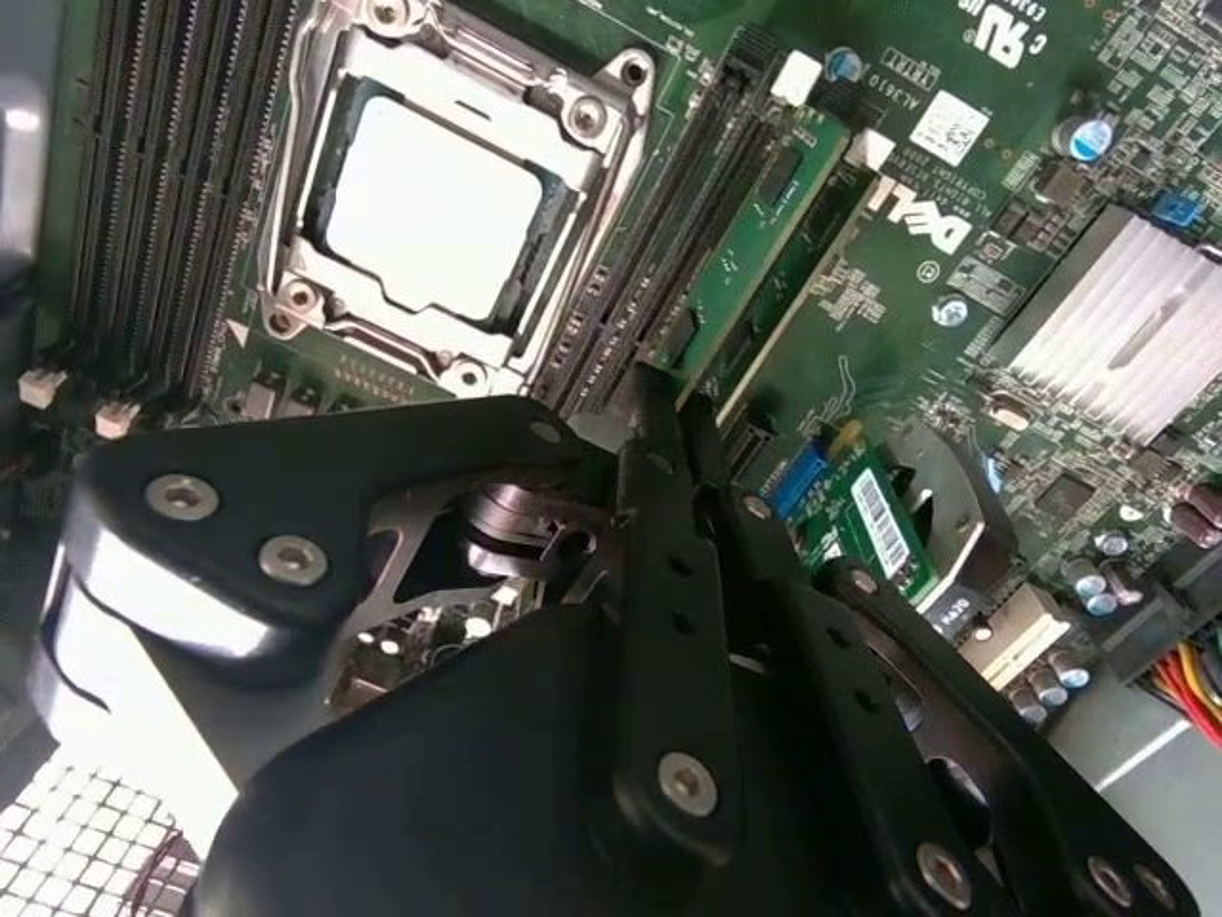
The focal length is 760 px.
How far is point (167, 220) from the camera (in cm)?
18.6
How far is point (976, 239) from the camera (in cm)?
17.6
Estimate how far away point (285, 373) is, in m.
0.206
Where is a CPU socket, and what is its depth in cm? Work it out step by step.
Location: (461, 170)
Edge pixels: (282, 159), (603, 235)
Size in pixels = √((603 − 282)² + (235 − 159)²) = 330 px
Real size ≈ 7.7 cm
Depth = focal length × real size ÷ size in pixels = 760 × 7.7 ÷ 330 = 17.7 cm
